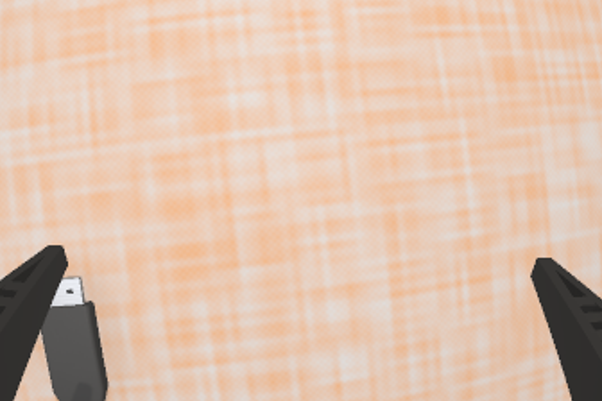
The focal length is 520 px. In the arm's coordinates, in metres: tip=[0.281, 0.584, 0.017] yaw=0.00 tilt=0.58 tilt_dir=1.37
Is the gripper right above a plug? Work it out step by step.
Plug: at (74, 348)
Spot straight below the gripper: (273, 238)
Offset right in the image ≈ -0.065 m
Offset up in the image ≈ -0.038 m
Image right, in the arm's axes = (cos(yaw), sin(yaw)) = (cos(0.00), sin(0.00)) = (1.000, 0.000)
Image up, in the arm's axes = (-sin(yaw), cos(yaw)) = (0.000, 1.000)
Move = offset right × image right + offset up × image up = -0.065 × (1.000, 0.000) + (-0.038) × (0.000, 1.000) = (-0.065, -0.038) m
New position = tip + move = (0.281, 0.584) + (-0.065, -0.038) = (0.216, 0.546) m
Distance to move = √((-0.065)² + (-0.038)²) = 0.075 m
Lined up (within 0.02 m)? 0.075 ≥ 0.02, so no
